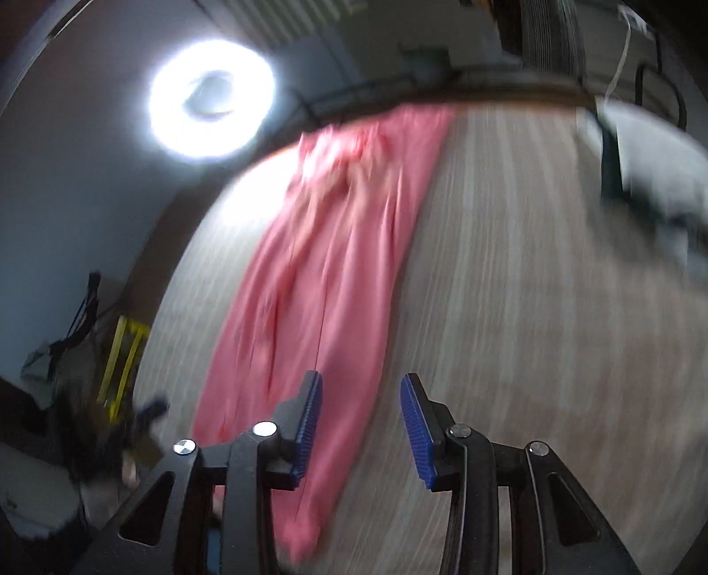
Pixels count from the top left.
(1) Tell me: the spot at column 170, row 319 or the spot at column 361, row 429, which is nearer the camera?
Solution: the spot at column 361, row 429
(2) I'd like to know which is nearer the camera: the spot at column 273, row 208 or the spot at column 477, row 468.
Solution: the spot at column 477, row 468
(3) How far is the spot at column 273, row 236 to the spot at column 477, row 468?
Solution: about 33.2 centimeters
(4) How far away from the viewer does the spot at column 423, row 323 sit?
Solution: about 21.1 centimeters
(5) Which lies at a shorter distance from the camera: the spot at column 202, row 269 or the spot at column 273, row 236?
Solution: the spot at column 273, row 236
